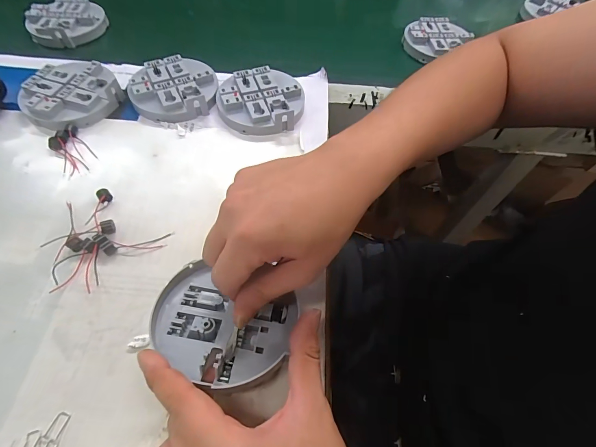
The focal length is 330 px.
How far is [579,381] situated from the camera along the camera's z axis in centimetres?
31.4

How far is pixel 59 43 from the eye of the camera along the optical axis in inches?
17.88

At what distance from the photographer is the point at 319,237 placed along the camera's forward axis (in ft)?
0.650

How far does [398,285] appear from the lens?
1.315 feet

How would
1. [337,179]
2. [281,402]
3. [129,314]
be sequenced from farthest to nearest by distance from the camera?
[129,314] > [281,402] > [337,179]

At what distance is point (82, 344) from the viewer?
25.1cm

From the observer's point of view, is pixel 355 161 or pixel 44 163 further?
pixel 44 163

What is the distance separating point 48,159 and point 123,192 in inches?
3.74

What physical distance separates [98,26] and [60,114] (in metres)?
0.210

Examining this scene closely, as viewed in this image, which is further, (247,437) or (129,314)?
(129,314)

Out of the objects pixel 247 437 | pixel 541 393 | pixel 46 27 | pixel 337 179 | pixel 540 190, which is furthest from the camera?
pixel 540 190

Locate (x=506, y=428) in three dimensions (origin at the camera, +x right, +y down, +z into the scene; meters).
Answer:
(0.203, 0.199, 0.317)

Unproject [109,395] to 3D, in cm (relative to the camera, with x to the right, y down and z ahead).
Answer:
(-13.5, 12.3, 23.4)

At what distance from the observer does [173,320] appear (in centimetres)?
24.0

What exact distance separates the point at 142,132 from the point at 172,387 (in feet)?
0.947

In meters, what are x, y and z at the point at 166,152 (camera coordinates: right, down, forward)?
(-0.143, -0.077, 0.354)

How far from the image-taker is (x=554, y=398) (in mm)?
316

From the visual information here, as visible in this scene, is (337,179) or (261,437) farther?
(337,179)

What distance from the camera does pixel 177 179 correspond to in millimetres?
339

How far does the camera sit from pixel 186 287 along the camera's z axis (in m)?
0.260

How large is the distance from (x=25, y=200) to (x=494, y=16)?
935mm

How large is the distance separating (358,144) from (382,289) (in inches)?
9.18

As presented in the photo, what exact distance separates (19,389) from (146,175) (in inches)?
7.97
